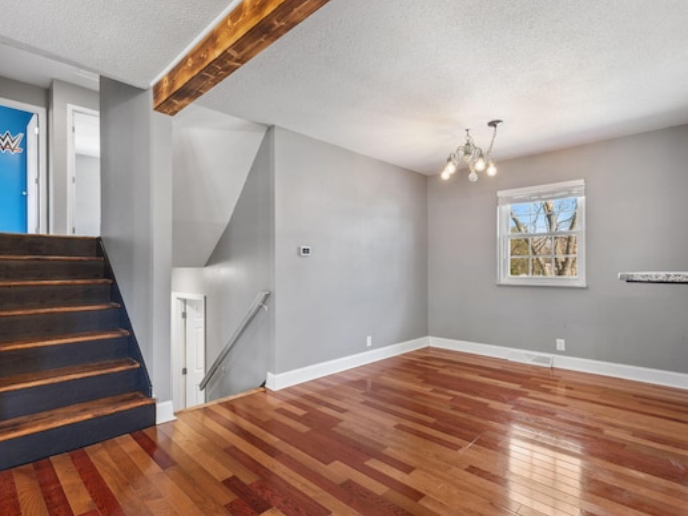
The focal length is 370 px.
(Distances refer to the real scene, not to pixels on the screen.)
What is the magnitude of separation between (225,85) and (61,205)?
3.09 m

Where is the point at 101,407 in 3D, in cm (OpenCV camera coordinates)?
(-171, 106, 256)

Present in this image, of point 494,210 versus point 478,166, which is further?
point 494,210

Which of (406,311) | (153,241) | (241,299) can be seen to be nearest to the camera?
(153,241)

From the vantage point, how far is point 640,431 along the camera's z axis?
2.66m

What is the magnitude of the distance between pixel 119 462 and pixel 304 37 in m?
2.81

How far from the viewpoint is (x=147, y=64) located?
2.59 meters

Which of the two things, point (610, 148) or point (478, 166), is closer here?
point (478, 166)

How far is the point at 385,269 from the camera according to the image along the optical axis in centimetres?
485

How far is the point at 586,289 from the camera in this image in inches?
164

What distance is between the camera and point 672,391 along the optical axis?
347 cm

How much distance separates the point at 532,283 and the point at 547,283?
6.2 inches

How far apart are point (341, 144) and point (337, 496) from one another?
3.47m

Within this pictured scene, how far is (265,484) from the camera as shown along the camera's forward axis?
2.00 metres

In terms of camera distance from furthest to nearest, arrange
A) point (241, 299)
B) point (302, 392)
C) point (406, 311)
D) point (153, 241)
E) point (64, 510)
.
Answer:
point (406, 311) → point (241, 299) → point (302, 392) → point (153, 241) → point (64, 510)

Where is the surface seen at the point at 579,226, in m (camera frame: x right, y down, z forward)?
(2.68, -0.35, 4.24)

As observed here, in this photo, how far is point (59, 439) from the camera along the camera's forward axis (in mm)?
2300

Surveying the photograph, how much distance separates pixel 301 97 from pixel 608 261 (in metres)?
3.63

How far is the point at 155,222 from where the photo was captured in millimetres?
2905

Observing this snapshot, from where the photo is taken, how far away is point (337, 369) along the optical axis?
416cm

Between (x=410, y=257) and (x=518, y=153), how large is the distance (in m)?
1.86

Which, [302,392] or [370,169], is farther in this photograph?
[370,169]

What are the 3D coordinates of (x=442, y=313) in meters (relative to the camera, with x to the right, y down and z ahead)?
(1.42, 0.80, 5.34)
